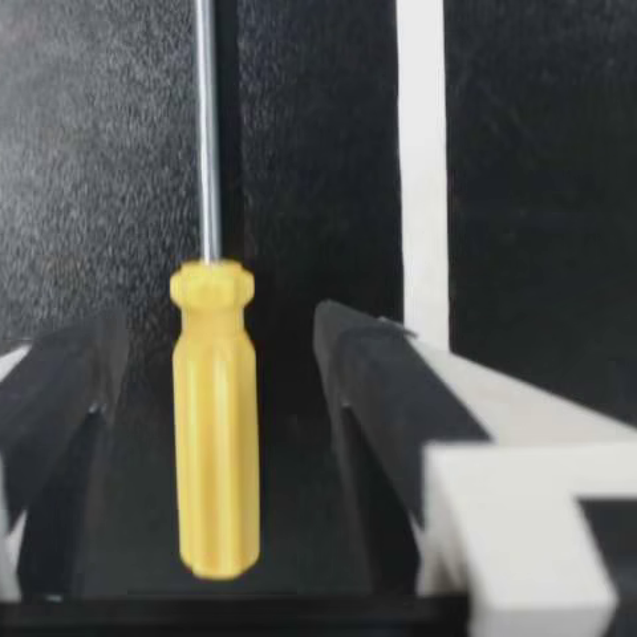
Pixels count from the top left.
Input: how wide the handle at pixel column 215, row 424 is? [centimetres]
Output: That'd be about 1.7 cm.
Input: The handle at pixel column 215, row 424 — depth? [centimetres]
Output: Estimated at 16.9 cm.
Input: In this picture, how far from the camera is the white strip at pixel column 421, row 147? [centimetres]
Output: The depth is 17.2 cm.
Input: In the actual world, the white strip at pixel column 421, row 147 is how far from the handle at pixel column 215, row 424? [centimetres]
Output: Estimated: 7.0 cm.
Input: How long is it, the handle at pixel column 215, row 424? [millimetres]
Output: It's 64 mm long.
